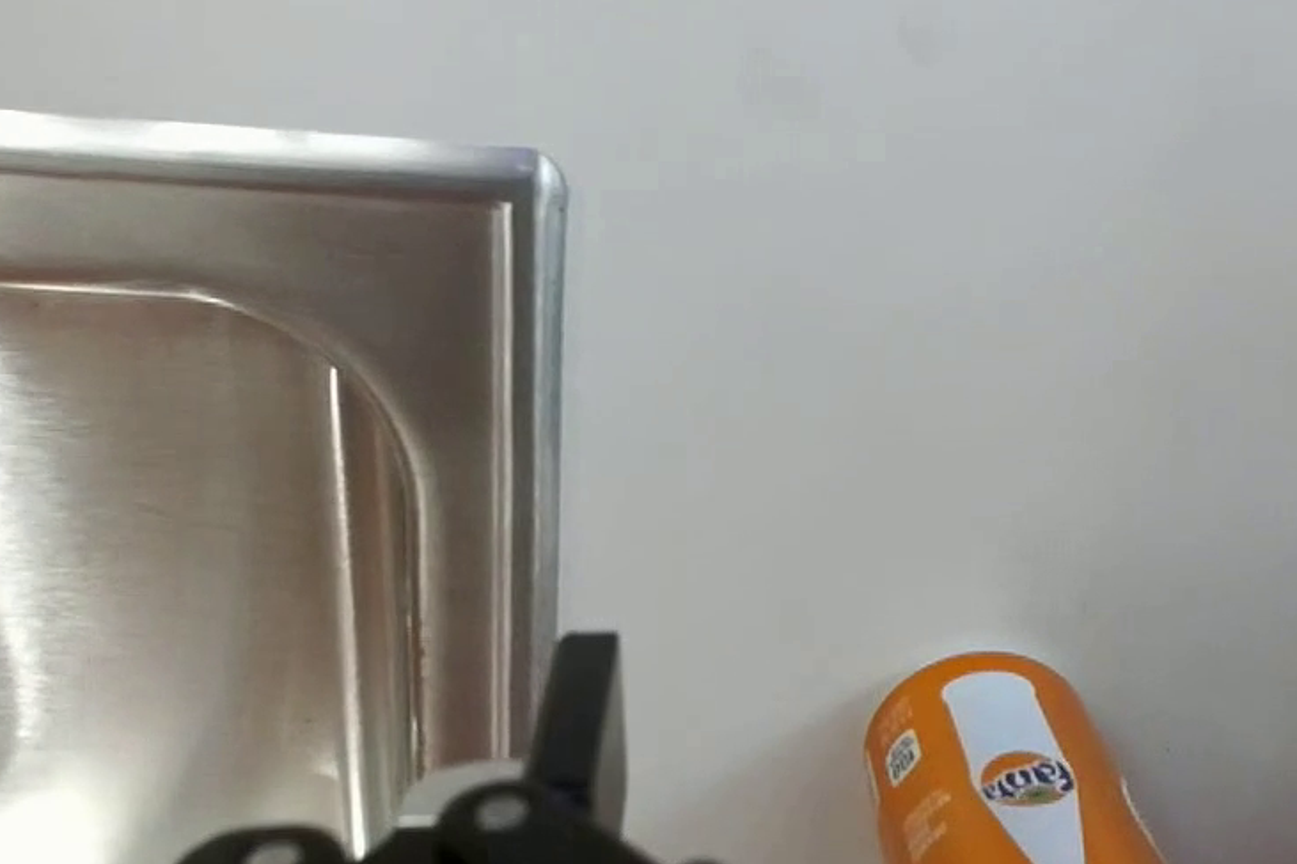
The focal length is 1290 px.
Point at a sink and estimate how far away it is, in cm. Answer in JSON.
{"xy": [474, 476], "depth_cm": 29.2}
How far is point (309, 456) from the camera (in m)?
0.381
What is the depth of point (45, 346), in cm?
36.0
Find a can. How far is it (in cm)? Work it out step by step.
Position in the image: (1022, 811)
Edge pixels: (883, 852), (1125, 791)
Size in the image = sqrt((1125 - 883)^2 + (852 - 791)^2) = 250 px
Actual size ≈ 5.3 cm
Distance = focal length * actual size / size in the image = 1290 * 5.3 / 250 = 27.3 cm
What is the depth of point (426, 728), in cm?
32.2
